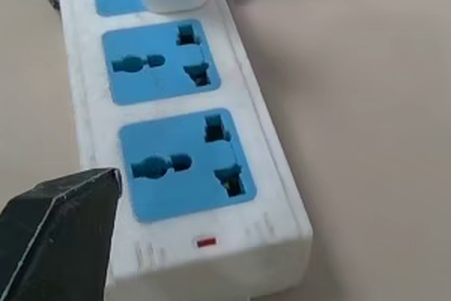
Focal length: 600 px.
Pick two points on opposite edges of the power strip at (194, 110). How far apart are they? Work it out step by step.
Real size ≈ 5.7 cm
Edges: (77, 128), (261, 100)
Apparent size = √((261 - 77)² + (128 - 100)²) = 186 px
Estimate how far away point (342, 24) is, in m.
0.258
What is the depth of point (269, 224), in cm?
16.0
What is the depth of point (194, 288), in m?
0.160
